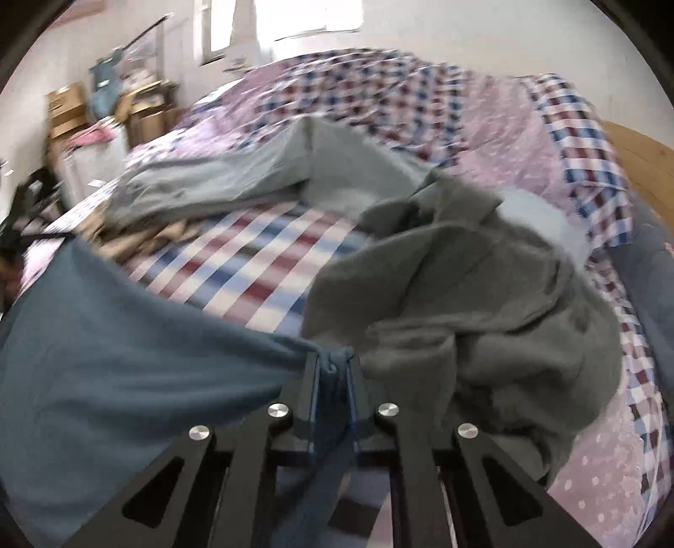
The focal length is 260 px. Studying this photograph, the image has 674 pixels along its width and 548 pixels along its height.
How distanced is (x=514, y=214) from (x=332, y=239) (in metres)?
0.239

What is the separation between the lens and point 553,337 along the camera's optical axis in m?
0.114

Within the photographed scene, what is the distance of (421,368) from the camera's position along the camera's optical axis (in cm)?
12.6

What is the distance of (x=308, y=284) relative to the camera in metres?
0.235

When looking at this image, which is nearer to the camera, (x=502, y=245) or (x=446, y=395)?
(x=446, y=395)

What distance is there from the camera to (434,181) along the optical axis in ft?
0.717

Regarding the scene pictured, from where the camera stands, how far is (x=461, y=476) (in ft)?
0.161

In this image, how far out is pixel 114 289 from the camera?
19.7 cm

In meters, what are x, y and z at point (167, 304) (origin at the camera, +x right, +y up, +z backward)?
(-0.144, -0.010, -0.194)

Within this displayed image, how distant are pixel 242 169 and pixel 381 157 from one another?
214 millimetres

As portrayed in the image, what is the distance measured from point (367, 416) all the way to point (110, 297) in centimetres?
26.2

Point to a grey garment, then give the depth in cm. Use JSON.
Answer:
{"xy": [485, 304], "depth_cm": 16.2}

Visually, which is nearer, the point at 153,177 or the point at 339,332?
the point at 339,332

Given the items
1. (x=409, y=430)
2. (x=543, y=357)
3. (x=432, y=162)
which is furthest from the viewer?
(x=432, y=162)

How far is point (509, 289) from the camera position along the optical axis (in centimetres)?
15.8

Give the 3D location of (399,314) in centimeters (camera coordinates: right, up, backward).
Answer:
(4.8, -1.6, -18.3)

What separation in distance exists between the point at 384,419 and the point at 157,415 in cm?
13.1

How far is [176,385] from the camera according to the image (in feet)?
0.436
